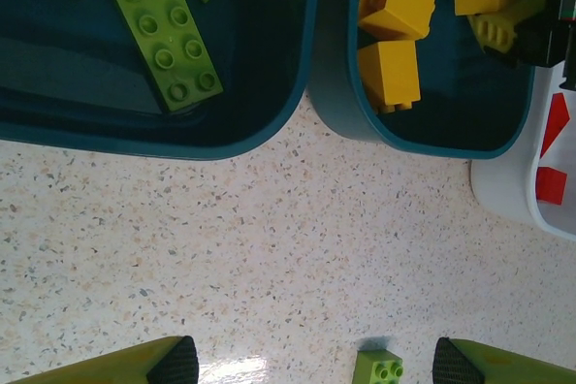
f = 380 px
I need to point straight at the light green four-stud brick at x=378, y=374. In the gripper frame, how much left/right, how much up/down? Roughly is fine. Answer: Right: 5cm / down: 16cm.
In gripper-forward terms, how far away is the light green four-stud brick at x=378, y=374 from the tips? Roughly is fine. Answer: 13cm.
